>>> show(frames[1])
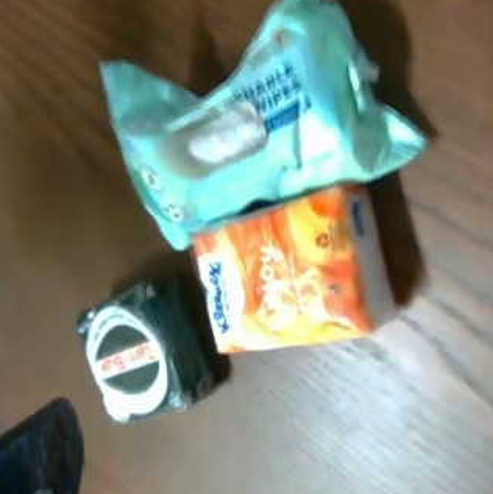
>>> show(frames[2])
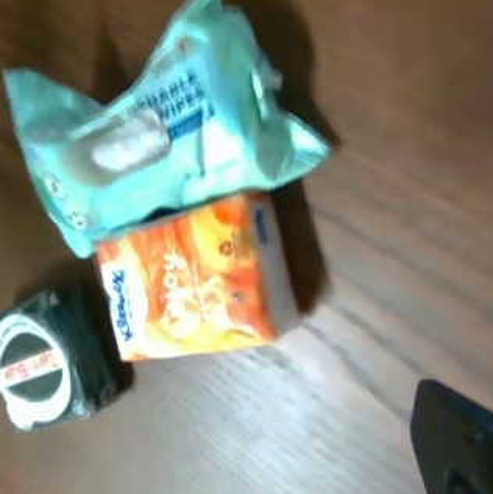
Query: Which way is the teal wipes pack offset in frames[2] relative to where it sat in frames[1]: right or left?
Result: left
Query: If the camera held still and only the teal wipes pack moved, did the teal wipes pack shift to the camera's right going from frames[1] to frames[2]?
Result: no
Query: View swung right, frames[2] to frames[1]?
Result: no
